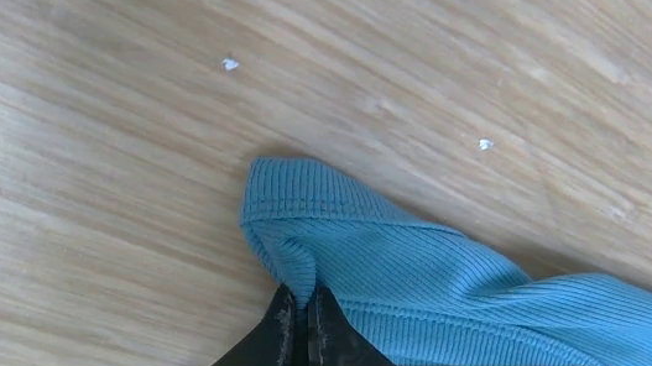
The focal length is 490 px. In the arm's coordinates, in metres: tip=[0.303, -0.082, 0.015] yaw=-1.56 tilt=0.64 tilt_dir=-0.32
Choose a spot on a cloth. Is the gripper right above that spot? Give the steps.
Cloth: pixel (434, 297)
Where the gripper would land: (302, 290)
Gap right in the picture: about 0.043 m
Gap up in the picture: about -0.003 m
Picture right, in the arm's axes = (cos(yaw), sin(yaw)) = (cos(-1.56), sin(-1.56)) = (0.011, -1.000)
Picture up, in the arm's axes = (-sin(yaw), cos(yaw)) = (1.000, 0.011)
Move = gap right * picture right + gap up * picture up = 0.043 * (0.011, -1.000) + (-0.003) * (1.000, 0.011) = (-0.003, -0.043) m
New position = tip + move = (0.303, -0.082) + (-0.003, -0.043) = (0.300, -0.125) m
Length of the move = sqrt((-0.003)^2 + (-0.043)^2) = 0.043 m
Lined up (within 0.02 m)? 0.043 >= 0.02, so no
